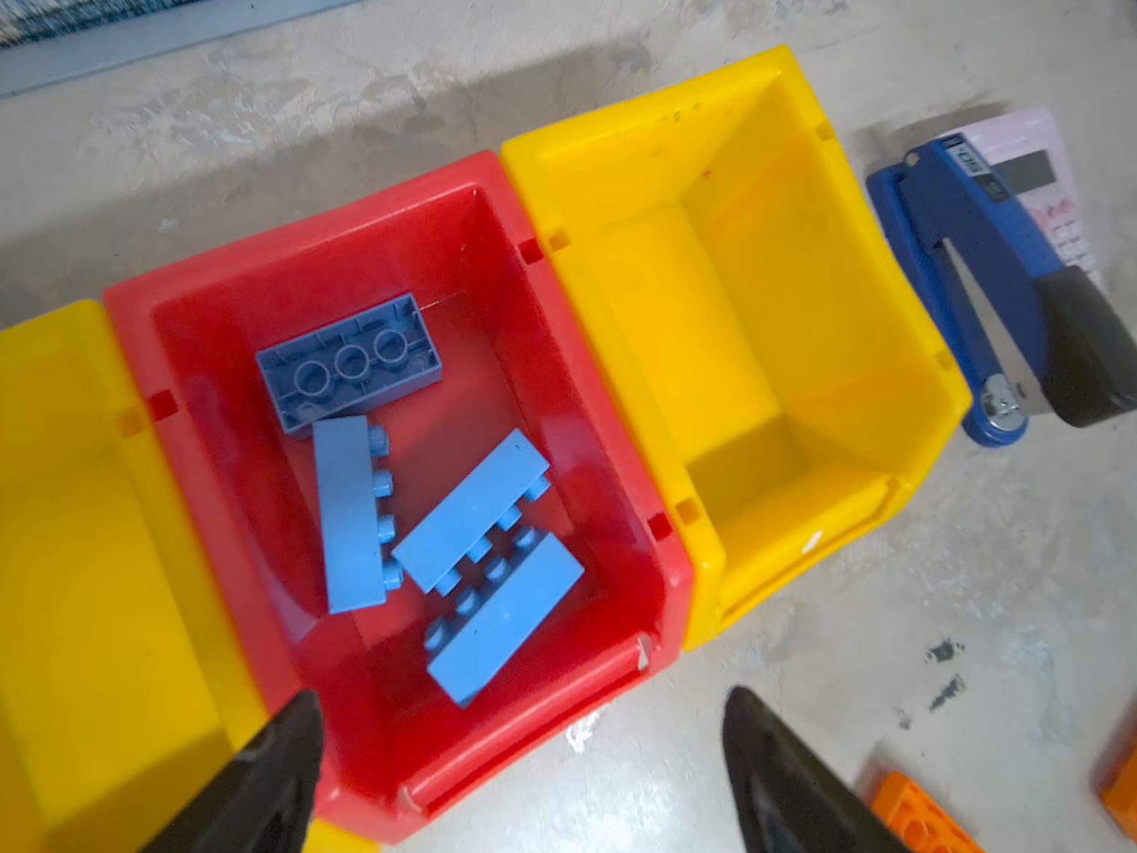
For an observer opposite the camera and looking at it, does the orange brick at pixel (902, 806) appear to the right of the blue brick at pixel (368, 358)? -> No.
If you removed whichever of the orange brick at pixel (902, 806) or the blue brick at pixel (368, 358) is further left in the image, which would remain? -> The orange brick.
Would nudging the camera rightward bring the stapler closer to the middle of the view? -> Yes.
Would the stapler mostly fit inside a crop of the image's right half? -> Yes.
